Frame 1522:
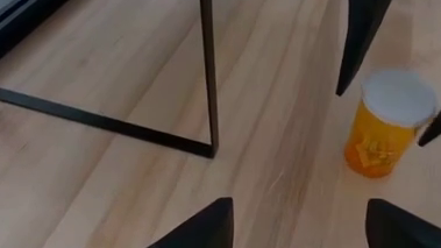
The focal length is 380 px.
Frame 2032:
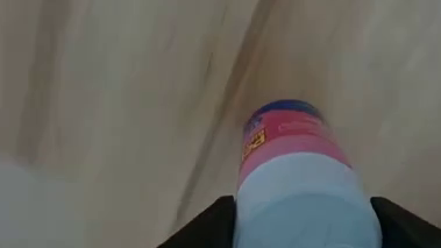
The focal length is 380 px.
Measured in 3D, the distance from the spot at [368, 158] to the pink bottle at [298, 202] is 10.8 centimeters.
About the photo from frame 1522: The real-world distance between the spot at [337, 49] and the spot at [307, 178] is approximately 15.3 centimeters.
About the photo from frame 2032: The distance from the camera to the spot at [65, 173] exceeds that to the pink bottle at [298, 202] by 9.0 centimeters.
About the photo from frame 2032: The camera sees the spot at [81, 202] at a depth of 17.8 centimeters.
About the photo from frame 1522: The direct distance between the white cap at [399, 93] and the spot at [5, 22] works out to 32.4 centimeters.
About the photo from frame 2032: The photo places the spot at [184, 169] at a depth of 17.4 centimeters.
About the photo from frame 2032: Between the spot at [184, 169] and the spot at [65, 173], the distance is 5.1 centimeters.
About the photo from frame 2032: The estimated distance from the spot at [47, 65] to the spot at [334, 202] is 12.7 centimeters.
